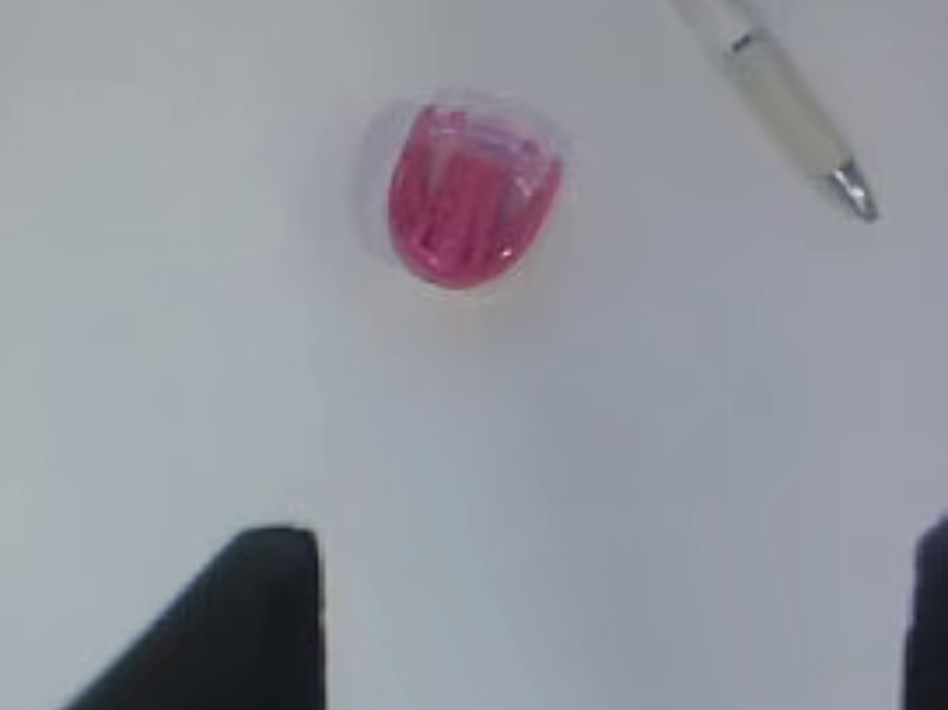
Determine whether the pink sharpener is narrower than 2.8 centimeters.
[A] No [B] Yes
[A] No

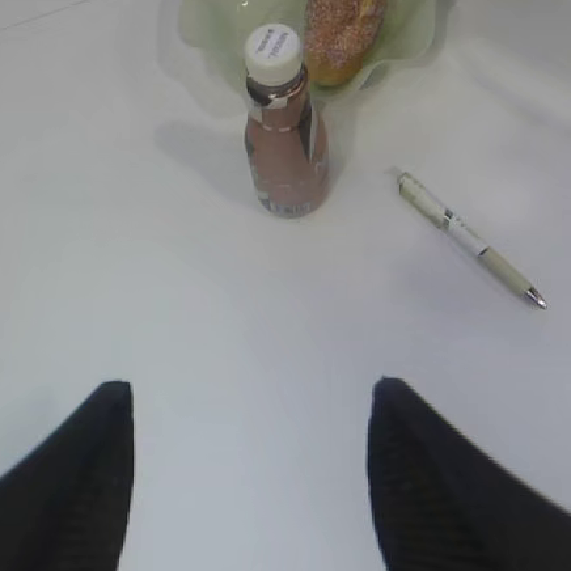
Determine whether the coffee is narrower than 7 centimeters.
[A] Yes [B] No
[A] Yes

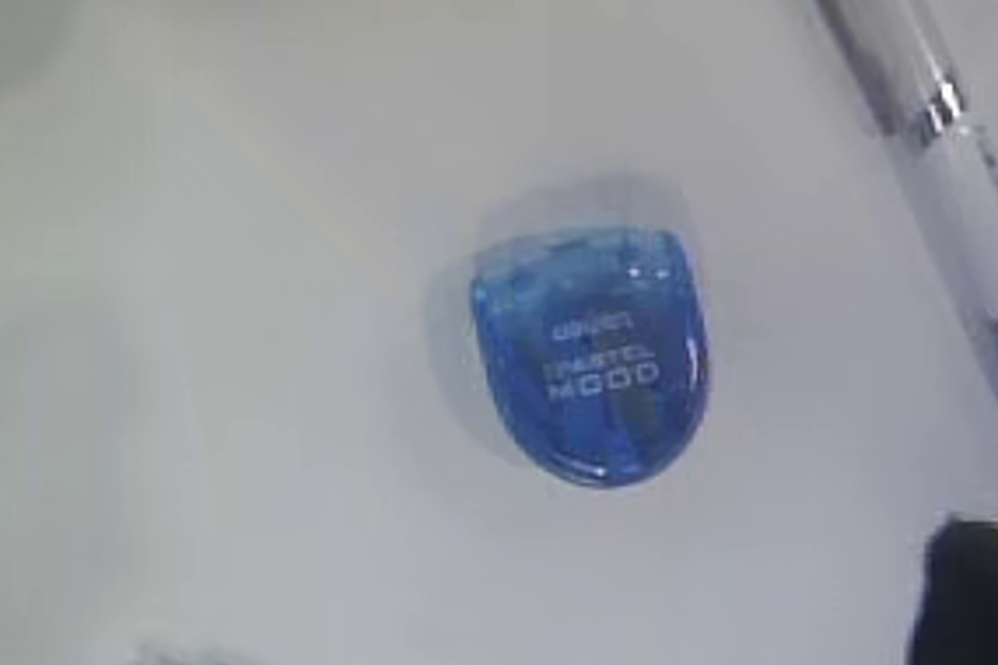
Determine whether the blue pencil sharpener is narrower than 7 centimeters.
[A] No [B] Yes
[B] Yes

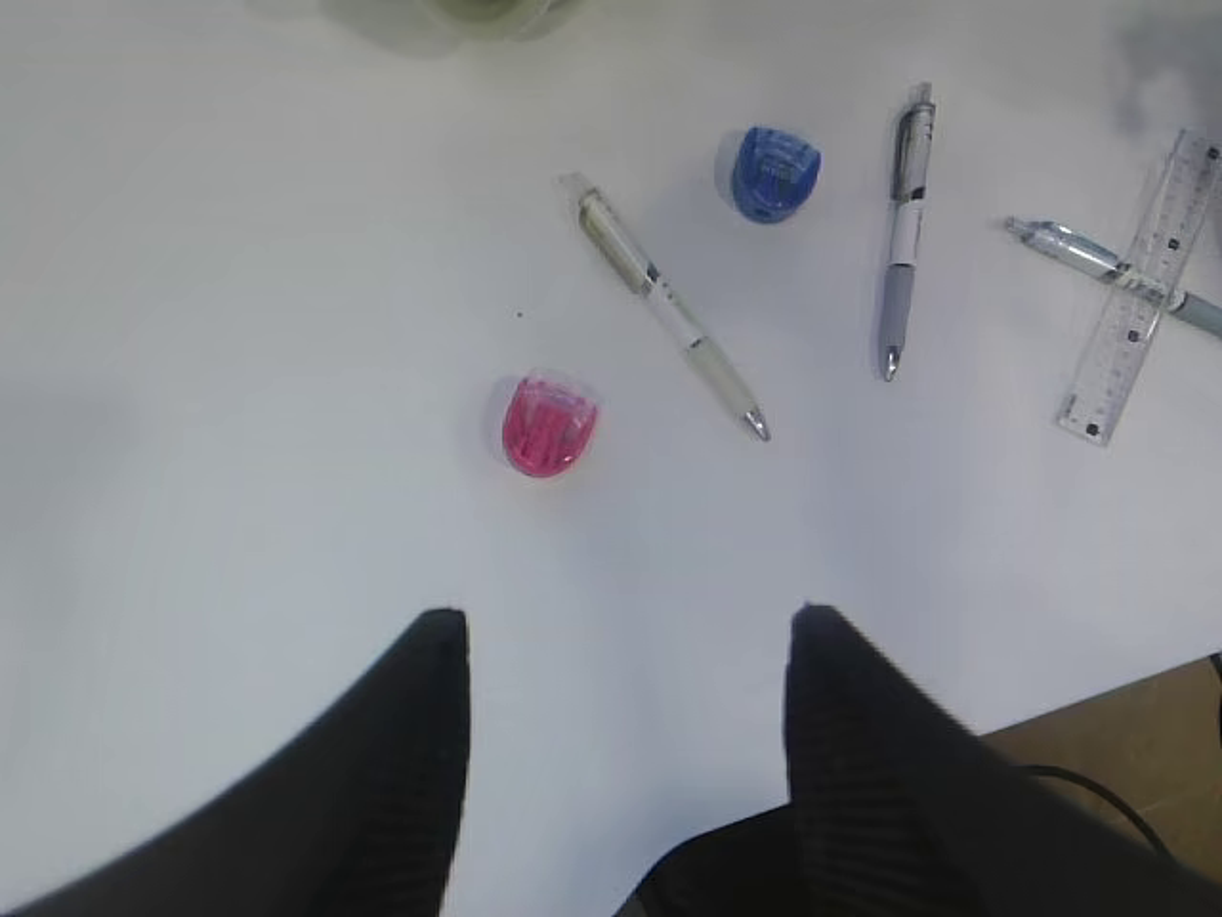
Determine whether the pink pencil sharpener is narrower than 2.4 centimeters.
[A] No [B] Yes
[A] No

